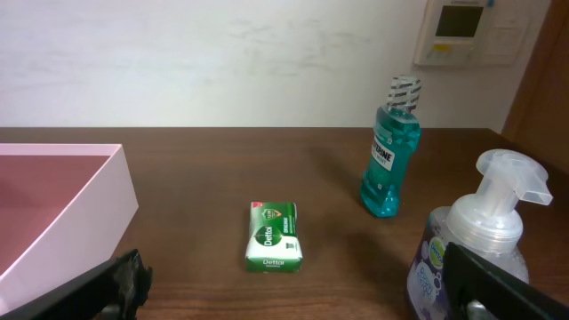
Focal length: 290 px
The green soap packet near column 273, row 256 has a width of 5.0 cm.
